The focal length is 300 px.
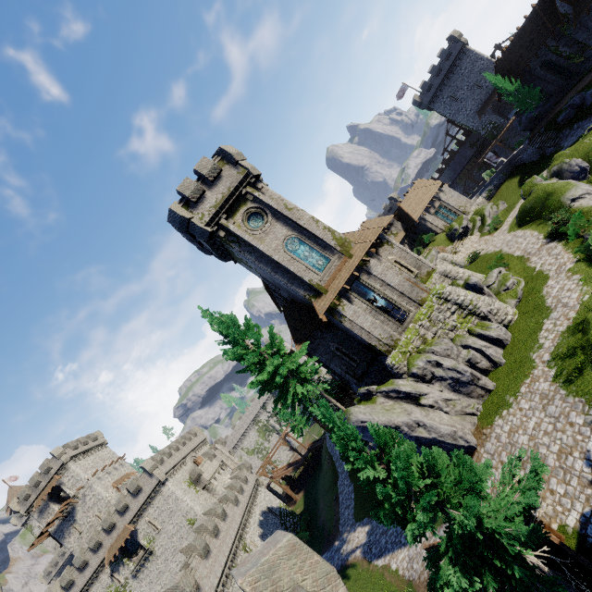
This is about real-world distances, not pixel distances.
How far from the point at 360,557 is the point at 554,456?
2023cm

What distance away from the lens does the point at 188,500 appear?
4453 cm

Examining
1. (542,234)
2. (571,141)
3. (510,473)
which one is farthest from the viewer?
(571,141)

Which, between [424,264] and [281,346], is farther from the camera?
[424,264]

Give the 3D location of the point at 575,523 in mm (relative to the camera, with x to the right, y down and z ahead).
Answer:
(10162, 8247, 10750)

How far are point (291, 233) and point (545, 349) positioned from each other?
17.3 metres

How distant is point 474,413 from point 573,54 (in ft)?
143

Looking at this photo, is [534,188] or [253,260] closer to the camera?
[253,260]

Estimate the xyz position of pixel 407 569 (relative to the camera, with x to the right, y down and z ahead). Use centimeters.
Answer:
(721, 1769, 1916)

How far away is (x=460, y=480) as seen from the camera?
32.1 feet

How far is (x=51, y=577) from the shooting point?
2817 inches

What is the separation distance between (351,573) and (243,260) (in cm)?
2742

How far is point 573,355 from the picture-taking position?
1401 cm

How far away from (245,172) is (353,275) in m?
11.8

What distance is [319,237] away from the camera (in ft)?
74.1

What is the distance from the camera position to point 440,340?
65.3ft

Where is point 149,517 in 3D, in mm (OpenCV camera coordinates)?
(-21825, 32978, 44062)

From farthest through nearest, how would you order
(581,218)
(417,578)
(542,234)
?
(542,234) > (581,218) > (417,578)

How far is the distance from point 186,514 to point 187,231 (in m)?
43.6

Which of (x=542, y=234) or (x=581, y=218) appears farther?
(x=542, y=234)

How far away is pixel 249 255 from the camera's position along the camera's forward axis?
23.1m

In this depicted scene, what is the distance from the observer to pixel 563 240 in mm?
20469

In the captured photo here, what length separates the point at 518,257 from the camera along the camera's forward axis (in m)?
23.8
